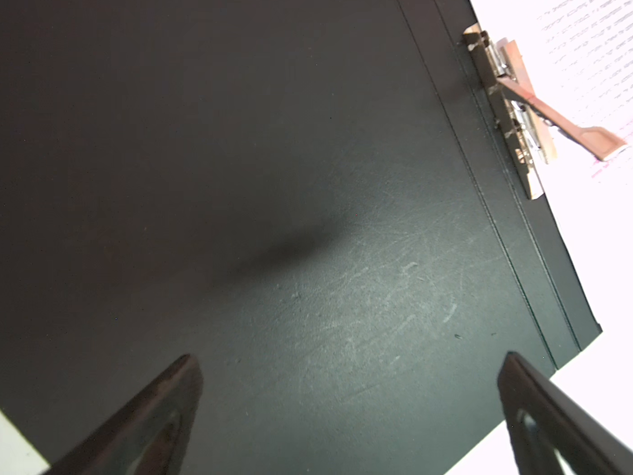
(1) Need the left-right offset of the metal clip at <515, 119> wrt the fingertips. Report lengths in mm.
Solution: 100 mm to the right
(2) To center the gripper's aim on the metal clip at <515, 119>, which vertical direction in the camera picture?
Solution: Up
